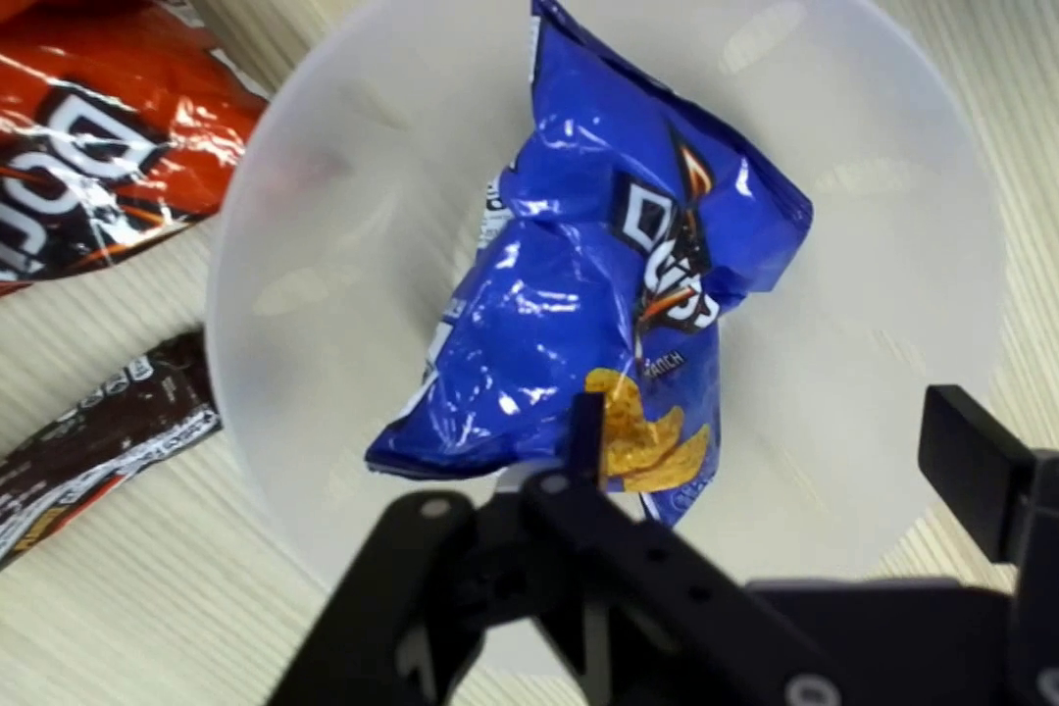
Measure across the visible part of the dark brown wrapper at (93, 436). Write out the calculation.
Actual size: about 3.0 cm
Opposite edges: (74, 407), (122, 482)
Apparent size = sqrt((122 - 74)^2 + (482 - 407)^2) = 89 px
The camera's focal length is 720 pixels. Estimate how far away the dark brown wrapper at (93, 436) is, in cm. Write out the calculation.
Distance = focal length * actual size / apparent size = 720 * 3.0 / 89 = 24.3 cm
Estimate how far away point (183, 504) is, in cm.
27.5
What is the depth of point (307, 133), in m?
0.17
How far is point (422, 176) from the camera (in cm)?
22.3
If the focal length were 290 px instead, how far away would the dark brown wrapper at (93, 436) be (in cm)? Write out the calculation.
Distance = focal length * actual size / apparent size = 290 * 3.0 / 89 = 9.8 cm
